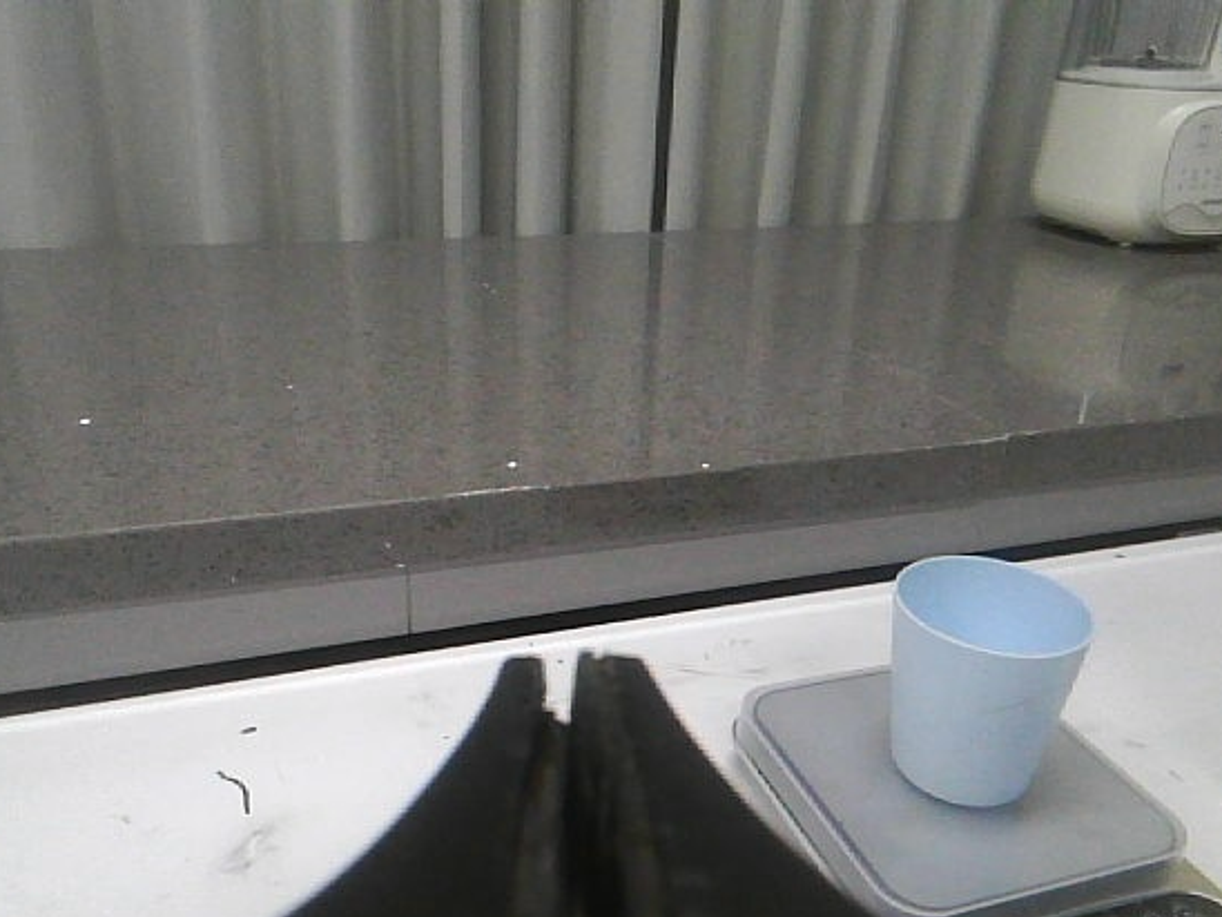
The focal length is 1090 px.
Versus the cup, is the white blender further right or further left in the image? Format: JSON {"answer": "right"}
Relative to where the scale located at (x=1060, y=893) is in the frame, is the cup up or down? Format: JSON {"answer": "up"}
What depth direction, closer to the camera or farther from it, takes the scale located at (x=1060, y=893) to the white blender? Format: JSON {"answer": "farther"}
